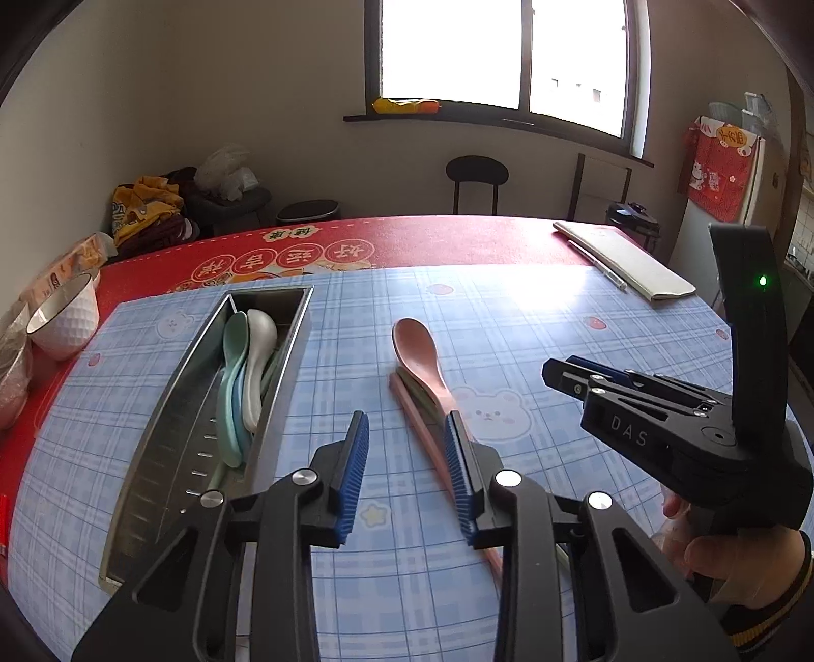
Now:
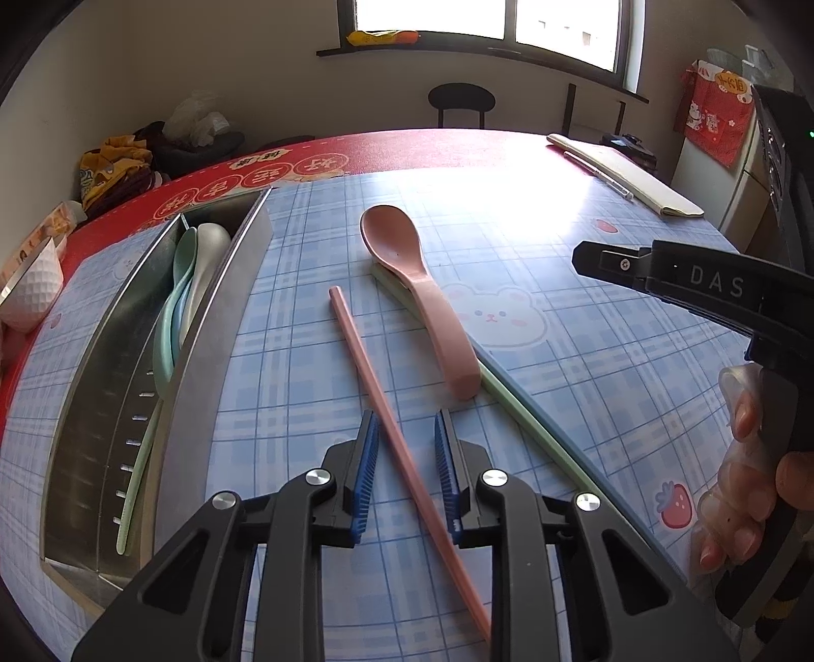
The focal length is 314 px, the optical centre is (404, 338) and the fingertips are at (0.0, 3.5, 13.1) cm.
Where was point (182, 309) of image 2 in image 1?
[241, 390]
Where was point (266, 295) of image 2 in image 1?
[309, 384]
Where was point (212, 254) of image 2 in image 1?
[262, 342]
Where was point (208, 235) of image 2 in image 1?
[257, 322]
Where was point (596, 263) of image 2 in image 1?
[557, 382]
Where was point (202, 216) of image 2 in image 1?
[249, 300]
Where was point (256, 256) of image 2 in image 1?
[300, 349]
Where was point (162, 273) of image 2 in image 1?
[212, 348]
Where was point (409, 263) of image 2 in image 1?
[428, 372]
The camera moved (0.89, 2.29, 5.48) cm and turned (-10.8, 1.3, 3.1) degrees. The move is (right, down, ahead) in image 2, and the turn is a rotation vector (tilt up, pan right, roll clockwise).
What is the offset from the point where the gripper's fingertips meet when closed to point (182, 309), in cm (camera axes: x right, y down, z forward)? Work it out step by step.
Match in image 1: (241, 390)
Lens distortion: too large to triangulate
Depth ≈ 15.3 cm
Right of the camera ≈ -13.3 cm
Down from the camera ≈ -1.8 cm
Offset = (right, down, depth) − fingertips = (-13.3, -1.8, 15.3) − (0.0, 3.5, 13.1) = (-13.3, -5.3, 2.2) cm
Is that point where the fingertips would close? no
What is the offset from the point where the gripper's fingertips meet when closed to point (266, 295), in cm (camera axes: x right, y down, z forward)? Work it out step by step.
Match in image 1: (309, 384)
Lens distortion: too large to triangulate
Depth ≈ 18.7 cm
Right of the camera ≈ -8.9 cm
Down from the camera ≈ -2.8 cm
Offset = (right, down, depth) − fingertips = (-8.9, -2.8, 18.7) − (0.0, 3.5, 13.1) = (-8.9, -6.3, 5.6) cm
Is that point where the fingertips would close? no
